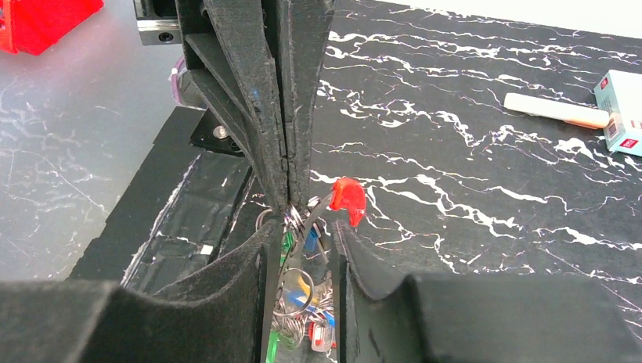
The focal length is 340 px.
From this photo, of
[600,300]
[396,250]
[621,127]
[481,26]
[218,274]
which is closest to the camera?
[600,300]

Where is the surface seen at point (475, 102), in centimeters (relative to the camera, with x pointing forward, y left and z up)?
(44.4, -20.2, 10.4)

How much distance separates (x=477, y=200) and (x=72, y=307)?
381mm

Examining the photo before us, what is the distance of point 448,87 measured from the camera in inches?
18.11

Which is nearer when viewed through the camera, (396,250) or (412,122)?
(396,250)

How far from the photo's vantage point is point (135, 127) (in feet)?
1.36

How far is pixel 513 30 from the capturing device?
534 mm

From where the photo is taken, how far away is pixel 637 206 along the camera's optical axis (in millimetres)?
358

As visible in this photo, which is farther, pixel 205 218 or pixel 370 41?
pixel 370 41

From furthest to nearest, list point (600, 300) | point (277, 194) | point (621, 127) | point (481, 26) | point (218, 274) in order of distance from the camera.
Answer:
point (481, 26) > point (621, 127) > point (277, 194) > point (218, 274) > point (600, 300)

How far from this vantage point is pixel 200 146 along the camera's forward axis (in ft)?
1.30

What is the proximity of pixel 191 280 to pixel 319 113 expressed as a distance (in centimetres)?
36.8

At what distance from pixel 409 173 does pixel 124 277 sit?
30.6 cm

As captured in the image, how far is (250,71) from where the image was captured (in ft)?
0.35

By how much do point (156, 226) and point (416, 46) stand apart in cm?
43.0

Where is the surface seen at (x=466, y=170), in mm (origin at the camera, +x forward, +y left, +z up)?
(383, -164, 12)

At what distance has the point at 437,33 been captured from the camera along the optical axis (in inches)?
20.78

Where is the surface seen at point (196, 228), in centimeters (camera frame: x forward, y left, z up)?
(34.3, 12.7, -4.7)

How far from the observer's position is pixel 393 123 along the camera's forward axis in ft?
1.38

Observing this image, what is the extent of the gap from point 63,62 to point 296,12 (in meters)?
0.54

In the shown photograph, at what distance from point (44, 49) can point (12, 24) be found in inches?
2.16

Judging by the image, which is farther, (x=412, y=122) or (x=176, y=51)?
(x=176, y=51)

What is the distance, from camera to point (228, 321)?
0.225ft
